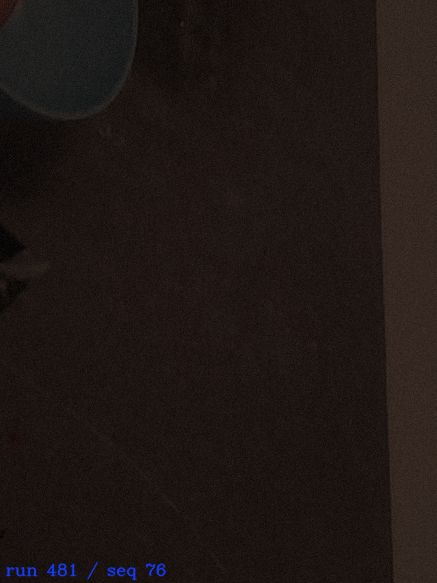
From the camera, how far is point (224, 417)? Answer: Point (224, 417) sits about 0.47 meters away.
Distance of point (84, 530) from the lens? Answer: The camera is 0.34 meters from point (84, 530).
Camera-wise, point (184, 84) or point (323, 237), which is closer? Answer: Point (184, 84), it seems.
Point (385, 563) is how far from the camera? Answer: Looks like 0.73 meters.
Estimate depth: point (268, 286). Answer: I'd estimate 0.54 meters.
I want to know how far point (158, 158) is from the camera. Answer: Somewhere near 0.42 meters.
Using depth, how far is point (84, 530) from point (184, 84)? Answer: roughly 0.26 meters
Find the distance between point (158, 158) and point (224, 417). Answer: Approximately 0.16 meters.
